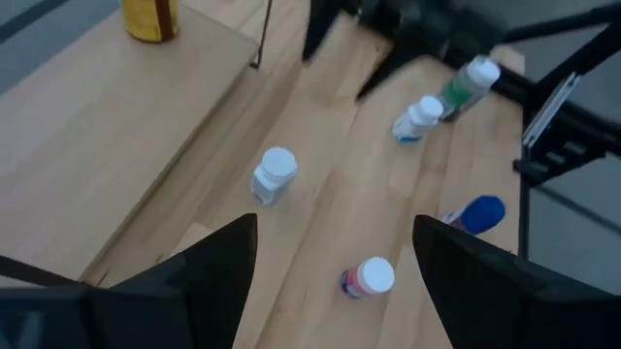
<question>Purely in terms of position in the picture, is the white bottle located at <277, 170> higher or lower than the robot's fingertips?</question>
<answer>higher</answer>
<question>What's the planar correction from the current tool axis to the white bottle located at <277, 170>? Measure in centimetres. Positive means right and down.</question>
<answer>[-5.2, 6.1]</answer>
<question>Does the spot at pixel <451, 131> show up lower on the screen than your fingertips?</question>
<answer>no</answer>
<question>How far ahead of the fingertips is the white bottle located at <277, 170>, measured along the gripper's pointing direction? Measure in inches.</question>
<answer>9.8</answer>
